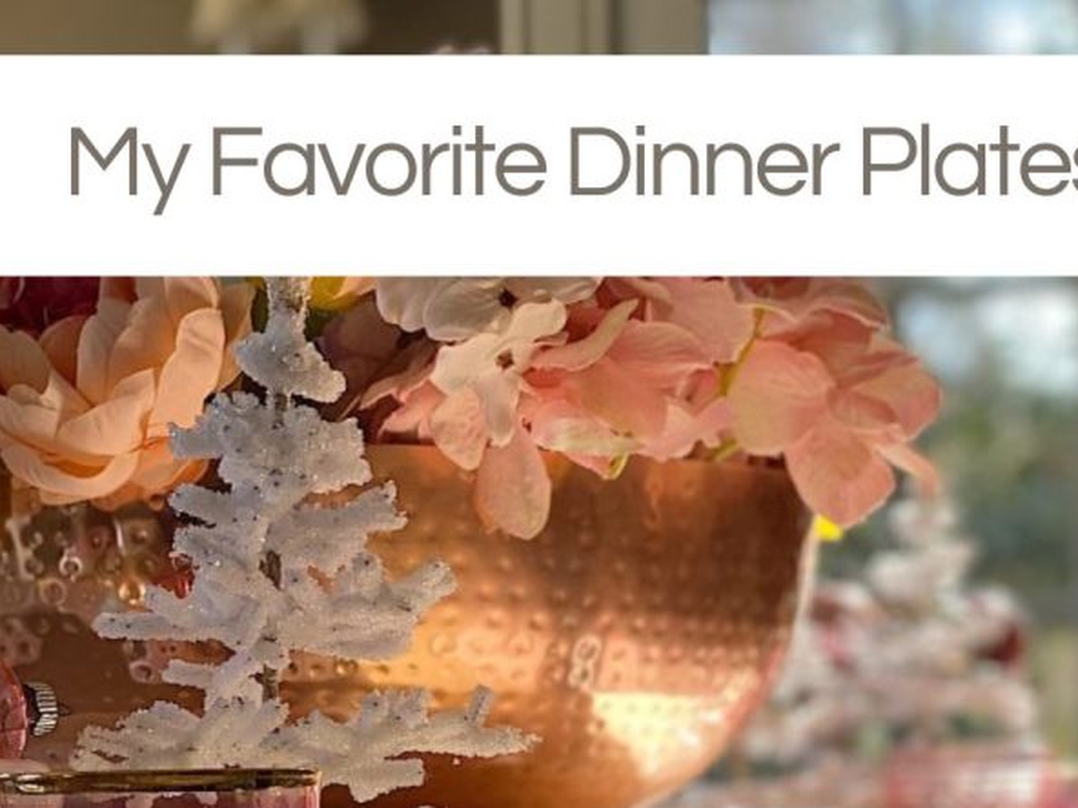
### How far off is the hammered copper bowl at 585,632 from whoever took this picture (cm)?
118.5 centimetres from the camera.

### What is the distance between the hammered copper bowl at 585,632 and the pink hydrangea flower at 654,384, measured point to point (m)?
Approximately 0.147 metres.

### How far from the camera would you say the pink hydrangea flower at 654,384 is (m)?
Estimated at 1.052 metres.

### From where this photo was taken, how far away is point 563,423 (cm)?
105.2 centimetres or so.

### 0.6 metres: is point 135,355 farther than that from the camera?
Yes

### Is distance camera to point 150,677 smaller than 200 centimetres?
Yes

